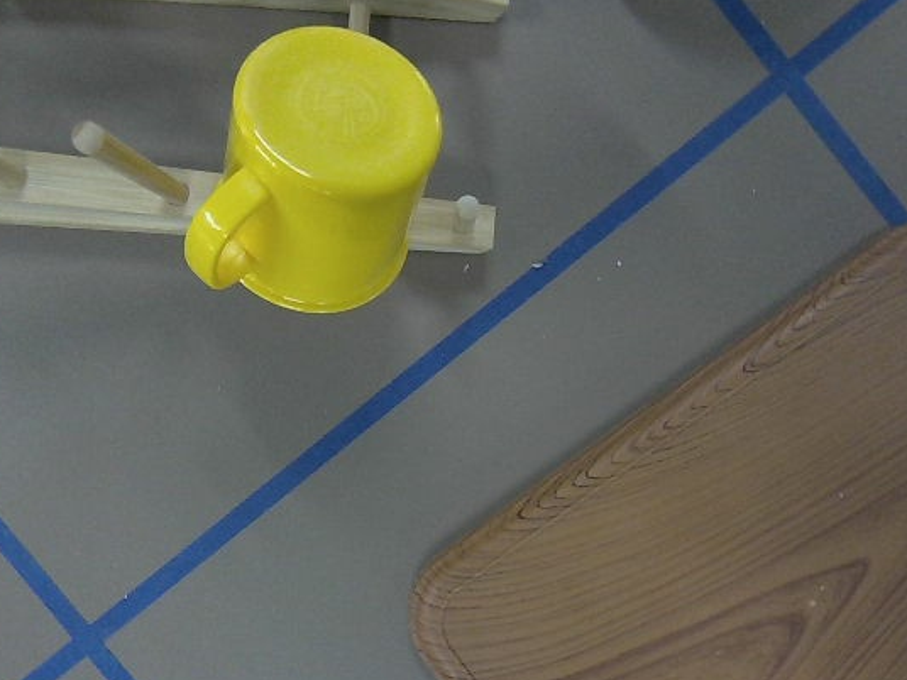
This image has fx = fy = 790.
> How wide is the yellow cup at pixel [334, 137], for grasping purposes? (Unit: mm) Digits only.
62
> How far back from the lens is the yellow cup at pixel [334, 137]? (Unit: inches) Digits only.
9.3
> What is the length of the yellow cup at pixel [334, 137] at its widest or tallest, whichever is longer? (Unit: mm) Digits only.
94
